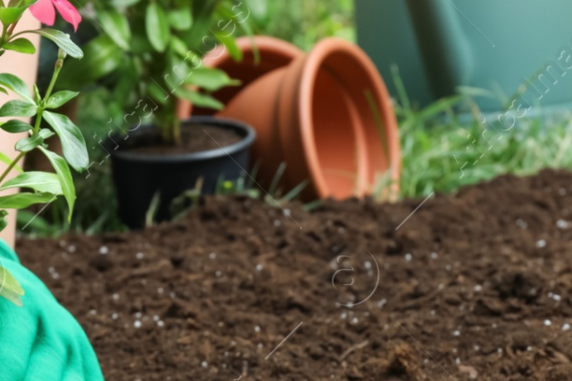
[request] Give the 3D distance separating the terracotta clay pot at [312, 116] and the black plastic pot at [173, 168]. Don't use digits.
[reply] twenty centimetres
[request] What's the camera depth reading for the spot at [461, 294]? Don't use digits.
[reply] one hundred eighteen centimetres
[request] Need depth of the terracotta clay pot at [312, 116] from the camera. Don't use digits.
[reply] one hundred forty-eight centimetres
